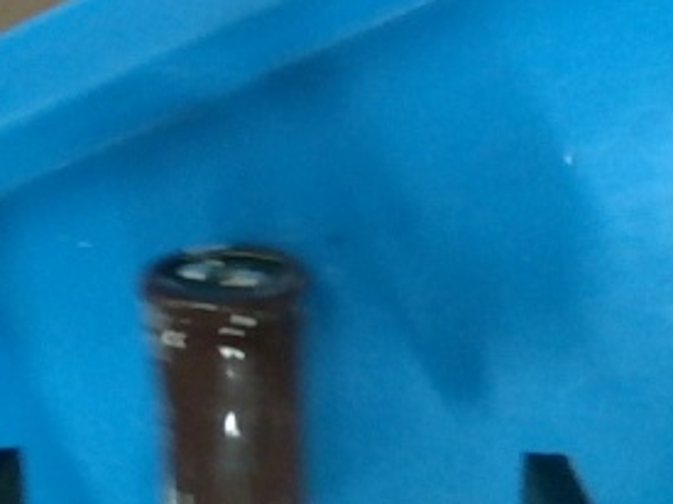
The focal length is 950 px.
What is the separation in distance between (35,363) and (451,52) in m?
0.104

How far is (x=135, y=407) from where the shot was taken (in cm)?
19.5

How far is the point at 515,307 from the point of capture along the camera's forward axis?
17.4cm

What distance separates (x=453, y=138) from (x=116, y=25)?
0.062 m

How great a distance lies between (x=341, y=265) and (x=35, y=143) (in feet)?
0.192

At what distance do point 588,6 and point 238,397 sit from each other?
88 millimetres

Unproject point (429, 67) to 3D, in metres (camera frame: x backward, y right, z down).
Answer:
(-0.162, 0.016, -0.032)

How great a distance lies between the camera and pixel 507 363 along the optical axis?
178mm

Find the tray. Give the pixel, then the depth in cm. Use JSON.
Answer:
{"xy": [30, 135], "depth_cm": 15.3}

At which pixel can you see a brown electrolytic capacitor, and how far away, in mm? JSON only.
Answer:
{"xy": [233, 429], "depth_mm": 164}

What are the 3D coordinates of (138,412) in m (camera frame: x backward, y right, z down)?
(-0.195, -0.040, 0.032)

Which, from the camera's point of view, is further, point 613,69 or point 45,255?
point 45,255

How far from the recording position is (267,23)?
0.454 ft

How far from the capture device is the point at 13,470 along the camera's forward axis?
0.152m

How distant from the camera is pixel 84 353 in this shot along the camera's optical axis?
192 millimetres

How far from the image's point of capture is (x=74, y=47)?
0.458ft

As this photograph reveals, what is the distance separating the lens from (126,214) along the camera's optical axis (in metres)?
0.180

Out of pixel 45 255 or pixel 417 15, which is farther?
pixel 45 255

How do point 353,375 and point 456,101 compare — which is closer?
point 456,101
